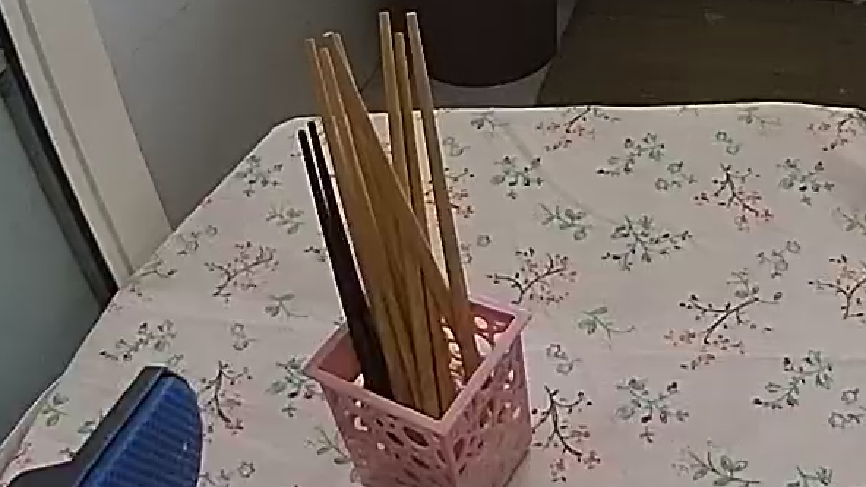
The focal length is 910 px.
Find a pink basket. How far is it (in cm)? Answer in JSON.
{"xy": [454, 465], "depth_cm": 38.0}
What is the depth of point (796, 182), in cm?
61.1
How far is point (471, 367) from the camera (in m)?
0.423
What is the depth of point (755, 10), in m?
1.343
